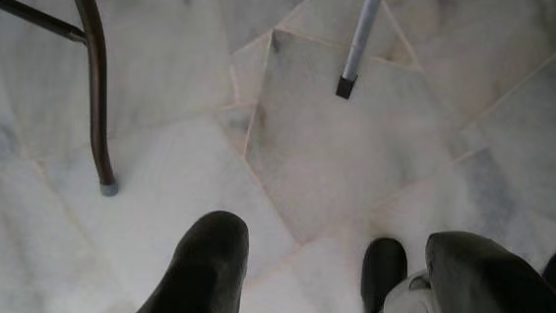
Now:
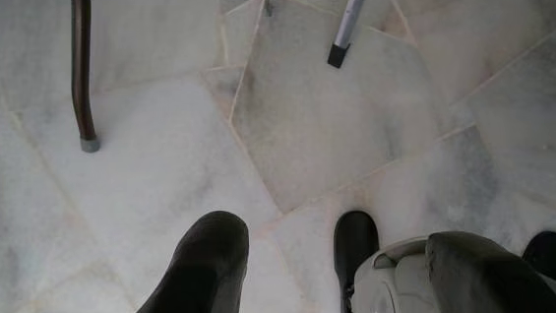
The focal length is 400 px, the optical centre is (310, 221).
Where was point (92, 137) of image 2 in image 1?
[111, 181]
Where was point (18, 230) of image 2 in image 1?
[43, 275]
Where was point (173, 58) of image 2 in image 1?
[185, 100]
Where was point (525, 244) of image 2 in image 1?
[546, 262]
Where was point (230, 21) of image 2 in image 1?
[239, 60]
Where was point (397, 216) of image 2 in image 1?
[413, 241]
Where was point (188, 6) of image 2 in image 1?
[197, 48]
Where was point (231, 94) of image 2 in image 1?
[244, 131]
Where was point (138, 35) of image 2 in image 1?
[150, 80]
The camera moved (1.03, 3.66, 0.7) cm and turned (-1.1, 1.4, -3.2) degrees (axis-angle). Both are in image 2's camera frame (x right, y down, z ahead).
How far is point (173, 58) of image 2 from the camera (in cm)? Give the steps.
Match in image 1: (185, 100)
Lens distortion: small
Without the rotation = (185, 100) rotated by (1.1, -1.4, 3.2) degrees = (181, 83)
Disparity in y = 83 - 58 = 25 px
Pixels from centre = 83 - 221 = -138 px
Depth = (focal length * move down - pixels from centre * move ahead) / disparity = (400 * 3.66 - (-138) * 0.7) / 25 = (1464 - (-96.6)) / 25 = 1560.6 / 25 = 62.4 cm
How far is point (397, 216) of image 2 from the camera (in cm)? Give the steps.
Match in image 1: (413, 241)
Lens distortion: small
Without the rotation = (413, 241) rotated by (1.1, -1.4, 3.2) degrees = (402, 239)
Disparity in y = 239 - 216 = 23 px
Pixels from centre = 239 - 221 = 18 px
Depth = (focal length * move down - pixels from centre * move ahead) / disparity = (400 * 3.66 - 18 * 0.7) / 23 = (1464 - 12.6) / 23 = 1451.4 / 23 = 63.1 cm
